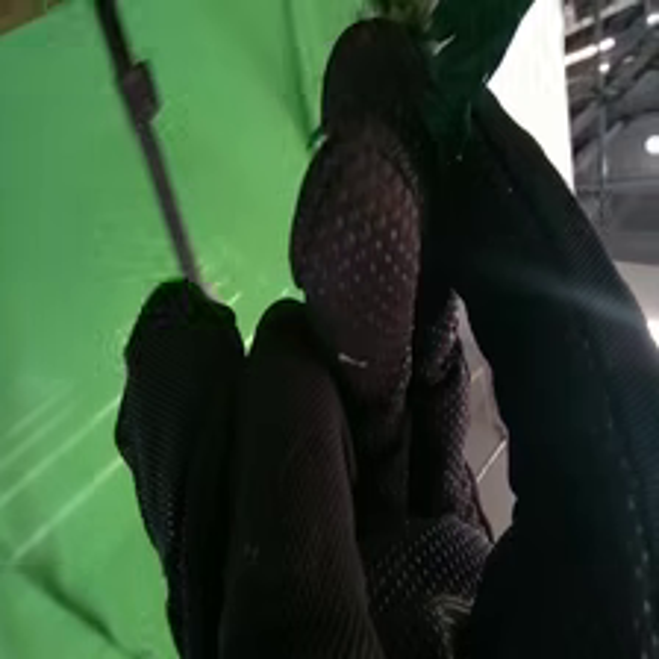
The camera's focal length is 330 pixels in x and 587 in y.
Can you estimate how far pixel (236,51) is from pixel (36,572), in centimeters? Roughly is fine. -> 117 centimeters.
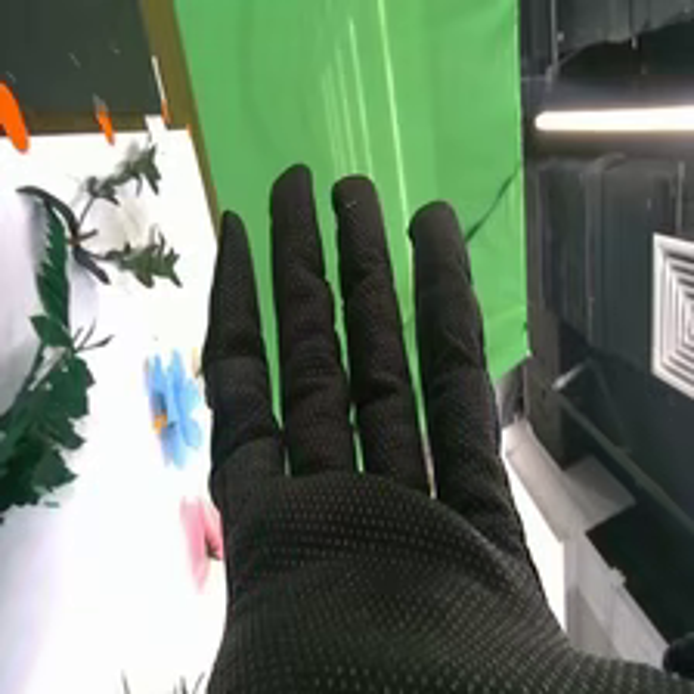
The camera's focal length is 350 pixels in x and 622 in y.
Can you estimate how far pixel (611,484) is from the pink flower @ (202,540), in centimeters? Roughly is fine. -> 406 centimeters.
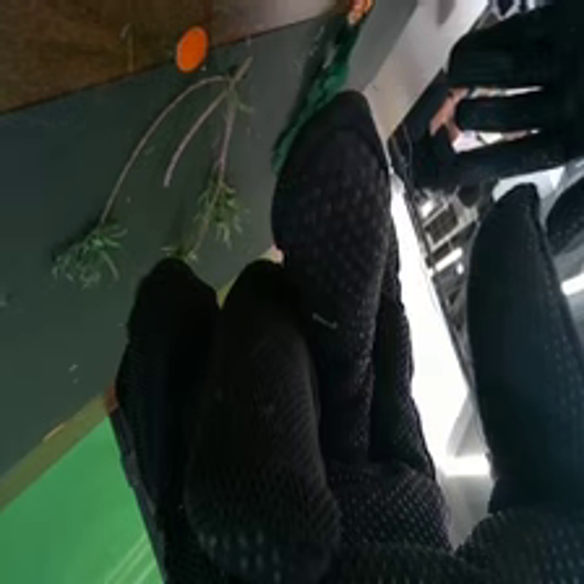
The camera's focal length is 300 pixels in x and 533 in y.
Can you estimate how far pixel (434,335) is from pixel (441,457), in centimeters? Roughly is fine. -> 72 centimeters.
